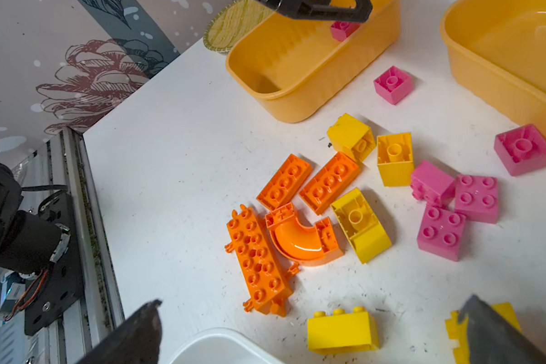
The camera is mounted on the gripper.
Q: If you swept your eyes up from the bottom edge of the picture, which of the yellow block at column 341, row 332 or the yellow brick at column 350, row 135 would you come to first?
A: the yellow block
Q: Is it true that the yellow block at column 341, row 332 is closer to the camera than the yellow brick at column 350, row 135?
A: yes
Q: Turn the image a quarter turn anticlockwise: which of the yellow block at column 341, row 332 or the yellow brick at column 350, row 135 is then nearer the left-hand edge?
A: the yellow brick
